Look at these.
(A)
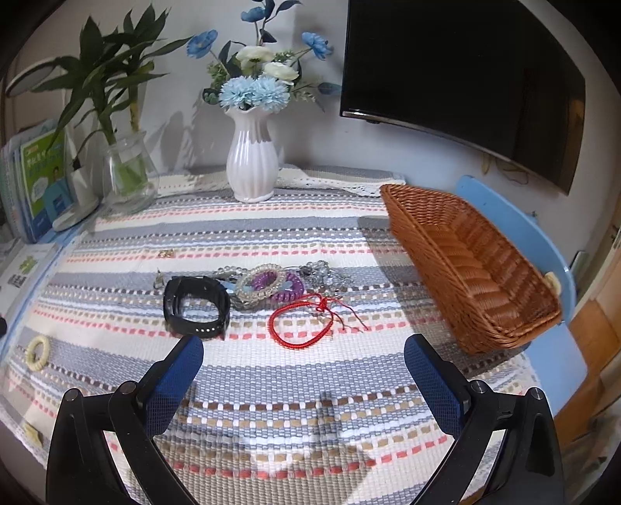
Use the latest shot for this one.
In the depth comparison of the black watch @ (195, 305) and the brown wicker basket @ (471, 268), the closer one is the black watch.
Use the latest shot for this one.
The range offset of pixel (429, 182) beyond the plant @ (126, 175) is 8.4 inches.
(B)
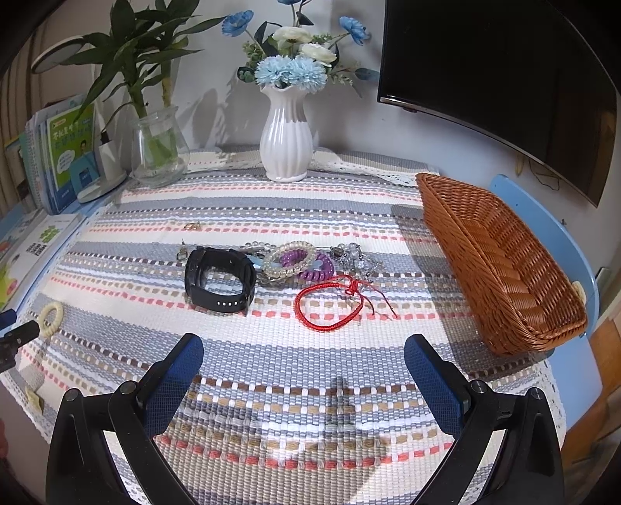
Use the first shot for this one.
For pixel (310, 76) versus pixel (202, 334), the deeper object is pixel (310, 76).
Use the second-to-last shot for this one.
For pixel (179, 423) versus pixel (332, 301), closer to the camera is pixel (179, 423).
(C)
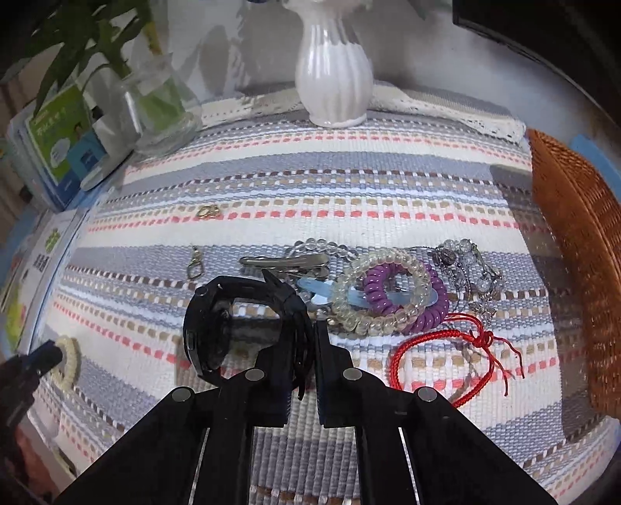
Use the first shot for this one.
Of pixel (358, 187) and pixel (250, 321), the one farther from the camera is pixel (358, 187).
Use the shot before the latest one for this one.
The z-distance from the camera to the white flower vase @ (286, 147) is 14.0 inches.
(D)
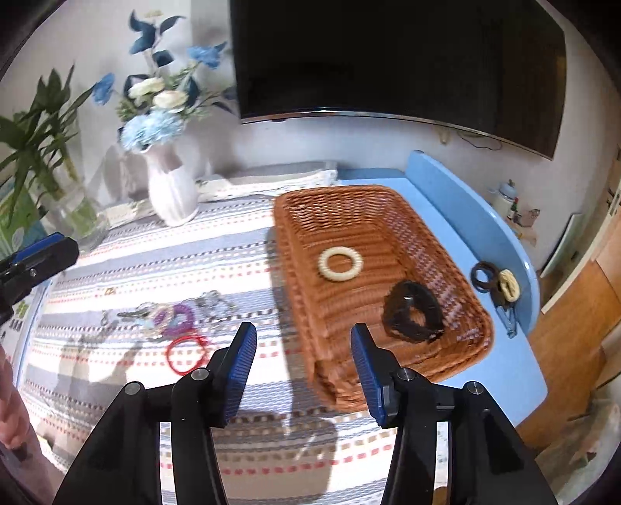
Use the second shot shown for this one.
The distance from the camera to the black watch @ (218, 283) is 9.2 inches.
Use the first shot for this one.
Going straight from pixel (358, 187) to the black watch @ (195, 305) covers 15.4 inches.
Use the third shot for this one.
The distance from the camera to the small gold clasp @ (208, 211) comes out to 8.0 inches.
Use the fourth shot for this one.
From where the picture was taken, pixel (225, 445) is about 7.0 inches away.
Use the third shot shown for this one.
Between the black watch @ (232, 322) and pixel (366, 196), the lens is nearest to the black watch @ (232, 322).
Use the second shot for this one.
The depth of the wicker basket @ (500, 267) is 9.8 inches.
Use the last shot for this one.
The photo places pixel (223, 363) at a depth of 3.3 inches.
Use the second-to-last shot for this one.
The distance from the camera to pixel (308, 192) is 7.9 inches.
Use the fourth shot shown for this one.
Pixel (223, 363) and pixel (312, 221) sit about 11.8 inches from each other.
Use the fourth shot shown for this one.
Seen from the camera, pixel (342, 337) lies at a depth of 9.5 inches.
